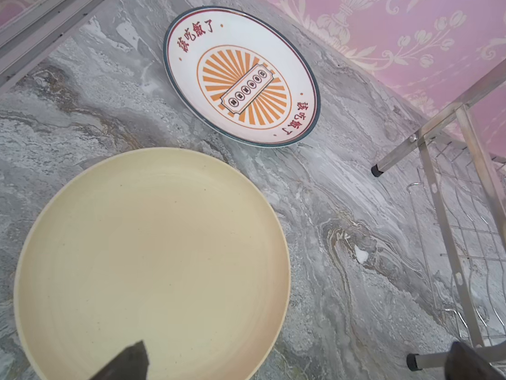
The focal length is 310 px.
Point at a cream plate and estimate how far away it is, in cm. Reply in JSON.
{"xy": [154, 258], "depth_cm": 26.1}
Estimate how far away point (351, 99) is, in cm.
50.0
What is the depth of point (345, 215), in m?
0.389
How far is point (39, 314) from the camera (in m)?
0.200
